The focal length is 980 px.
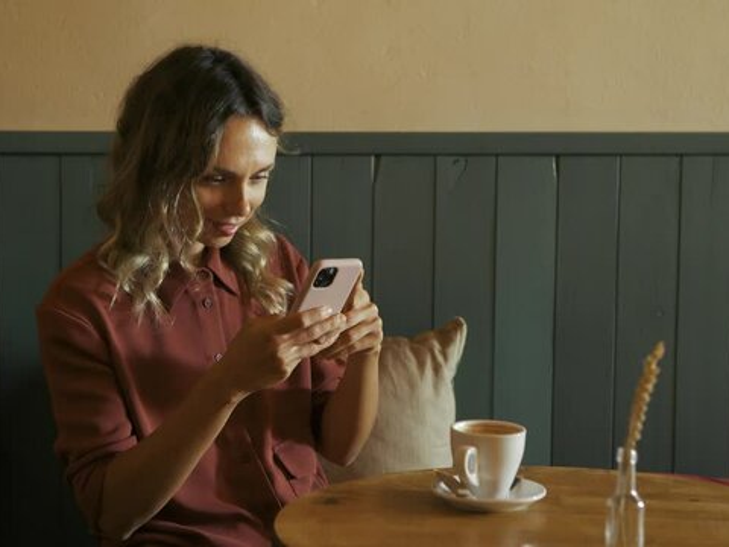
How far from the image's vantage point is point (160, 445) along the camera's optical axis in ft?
4.10

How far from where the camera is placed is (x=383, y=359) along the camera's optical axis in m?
1.82

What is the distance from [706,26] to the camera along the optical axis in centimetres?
194

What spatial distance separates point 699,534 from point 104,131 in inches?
56.4

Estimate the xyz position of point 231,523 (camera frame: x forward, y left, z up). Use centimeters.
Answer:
(137, 19, -35)

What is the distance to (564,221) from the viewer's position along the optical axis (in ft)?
6.44

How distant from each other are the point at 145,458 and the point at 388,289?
0.83m

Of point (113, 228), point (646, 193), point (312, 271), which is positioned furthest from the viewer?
point (646, 193)

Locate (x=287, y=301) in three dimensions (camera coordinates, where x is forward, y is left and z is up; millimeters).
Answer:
(1549, 121, -44)

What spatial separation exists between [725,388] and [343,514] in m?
1.15

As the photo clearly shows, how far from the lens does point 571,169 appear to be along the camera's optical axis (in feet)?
6.40

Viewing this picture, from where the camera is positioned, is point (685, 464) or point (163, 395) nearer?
point (163, 395)

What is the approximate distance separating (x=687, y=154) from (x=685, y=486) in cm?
89

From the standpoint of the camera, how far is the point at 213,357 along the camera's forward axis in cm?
142

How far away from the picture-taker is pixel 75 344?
1331mm

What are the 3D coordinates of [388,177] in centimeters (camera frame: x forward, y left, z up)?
(198, -5, 19)

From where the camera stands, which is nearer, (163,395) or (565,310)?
(163,395)

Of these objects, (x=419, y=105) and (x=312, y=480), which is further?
(x=419, y=105)

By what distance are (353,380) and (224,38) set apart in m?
0.87

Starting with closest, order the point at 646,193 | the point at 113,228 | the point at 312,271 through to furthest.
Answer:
the point at 312,271 → the point at 113,228 → the point at 646,193

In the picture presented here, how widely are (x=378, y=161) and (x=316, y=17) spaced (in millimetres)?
318

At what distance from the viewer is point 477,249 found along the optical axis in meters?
1.98

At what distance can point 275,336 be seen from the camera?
3.95 feet
